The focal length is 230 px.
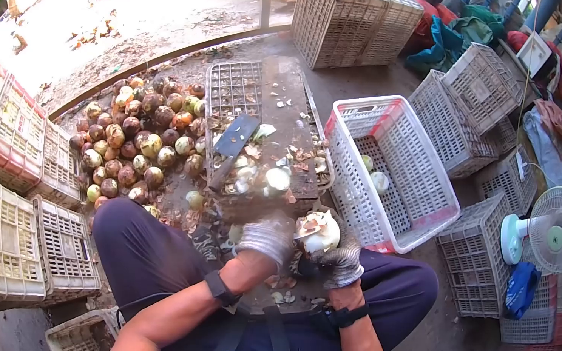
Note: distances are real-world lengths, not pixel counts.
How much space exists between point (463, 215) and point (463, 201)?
1263mm

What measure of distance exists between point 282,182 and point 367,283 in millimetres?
314

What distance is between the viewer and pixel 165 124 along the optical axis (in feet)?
2.845

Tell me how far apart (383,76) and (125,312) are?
160.1cm

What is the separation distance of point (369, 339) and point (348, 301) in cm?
8.9

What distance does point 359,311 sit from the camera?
0.337 metres

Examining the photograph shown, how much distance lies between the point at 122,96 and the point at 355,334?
3.673 feet

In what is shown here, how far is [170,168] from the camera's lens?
2.747ft

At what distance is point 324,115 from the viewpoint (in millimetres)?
1063

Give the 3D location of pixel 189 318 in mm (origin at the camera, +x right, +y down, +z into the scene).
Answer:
(-136, 218, 286)

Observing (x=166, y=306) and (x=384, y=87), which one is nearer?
(x=166, y=306)

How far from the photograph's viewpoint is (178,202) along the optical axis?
811mm

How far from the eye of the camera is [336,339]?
0.349m

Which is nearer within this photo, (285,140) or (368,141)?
(285,140)

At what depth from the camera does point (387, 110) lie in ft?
2.796

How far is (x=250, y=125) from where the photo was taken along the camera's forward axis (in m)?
0.652

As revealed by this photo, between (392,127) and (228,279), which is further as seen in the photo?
(392,127)

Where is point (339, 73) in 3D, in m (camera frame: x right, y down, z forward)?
(0.331, -0.569, 1.183)

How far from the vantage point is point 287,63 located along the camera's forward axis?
75.7cm

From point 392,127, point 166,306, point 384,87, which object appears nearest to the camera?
point 166,306

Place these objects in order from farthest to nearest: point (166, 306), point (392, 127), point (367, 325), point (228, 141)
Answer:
point (392, 127), point (228, 141), point (367, 325), point (166, 306)

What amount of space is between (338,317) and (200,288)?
0.242 metres

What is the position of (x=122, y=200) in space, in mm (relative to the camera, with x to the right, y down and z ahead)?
(-268, 42, 327)
